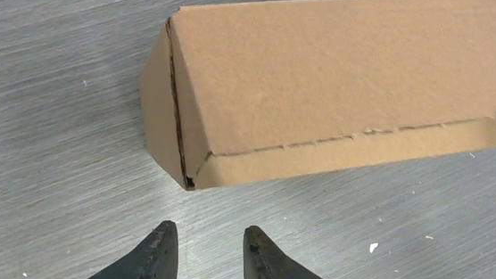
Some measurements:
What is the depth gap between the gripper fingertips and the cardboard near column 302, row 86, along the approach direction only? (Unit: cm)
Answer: 1.7
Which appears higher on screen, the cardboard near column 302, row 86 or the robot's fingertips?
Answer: the cardboard near column 302, row 86
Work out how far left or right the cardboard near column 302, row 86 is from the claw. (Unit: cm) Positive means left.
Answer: -3.0
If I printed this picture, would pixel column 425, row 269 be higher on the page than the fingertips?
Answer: no
